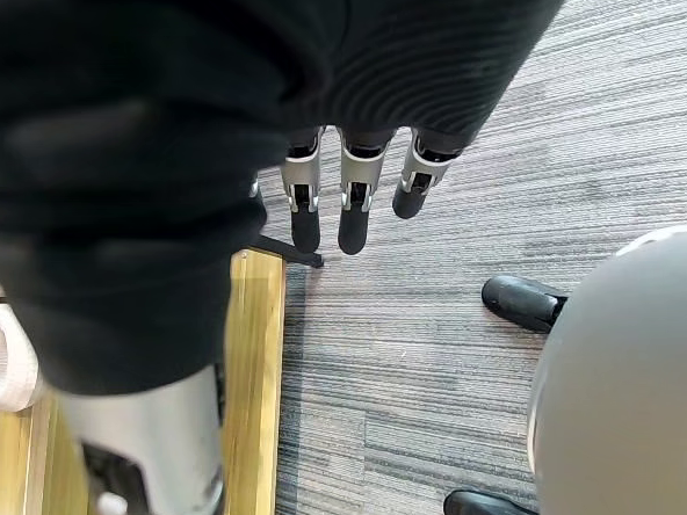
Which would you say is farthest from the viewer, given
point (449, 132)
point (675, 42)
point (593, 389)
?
point (675, 42)

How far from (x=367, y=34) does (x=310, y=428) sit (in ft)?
2.337

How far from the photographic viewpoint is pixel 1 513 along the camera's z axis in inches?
11.88

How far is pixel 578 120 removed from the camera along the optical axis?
1.720 ft

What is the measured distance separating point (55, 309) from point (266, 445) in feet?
2.073

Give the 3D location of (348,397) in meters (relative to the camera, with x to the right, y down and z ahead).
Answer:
(0.009, 0.254, 0.634)

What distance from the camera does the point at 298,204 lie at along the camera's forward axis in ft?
0.460

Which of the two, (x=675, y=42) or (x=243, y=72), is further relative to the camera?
(x=675, y=42)

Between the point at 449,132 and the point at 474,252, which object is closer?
the point at 449,132

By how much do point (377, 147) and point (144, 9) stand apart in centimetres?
8.9

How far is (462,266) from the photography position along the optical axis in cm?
57.2

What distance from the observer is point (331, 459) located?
2.080ft

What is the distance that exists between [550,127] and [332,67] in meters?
0.601

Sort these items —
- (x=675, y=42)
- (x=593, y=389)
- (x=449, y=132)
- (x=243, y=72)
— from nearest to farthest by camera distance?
(x=243, y=72) < (x=449, y=132) < (x=593, y=389) < (x=675, y=42)

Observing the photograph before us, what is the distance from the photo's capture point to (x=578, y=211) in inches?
20.07

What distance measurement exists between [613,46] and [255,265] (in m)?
0.639

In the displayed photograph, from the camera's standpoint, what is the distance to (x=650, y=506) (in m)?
0.108

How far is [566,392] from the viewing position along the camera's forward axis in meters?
0.129

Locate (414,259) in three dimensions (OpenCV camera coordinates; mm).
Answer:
(123, 3, 610)

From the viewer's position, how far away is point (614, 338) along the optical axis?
0.123 meters

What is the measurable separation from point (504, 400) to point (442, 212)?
304 mm

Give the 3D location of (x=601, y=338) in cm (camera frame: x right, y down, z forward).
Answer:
(9.1, 2.8, 12.6)

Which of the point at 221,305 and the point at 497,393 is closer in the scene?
the point at 221,305
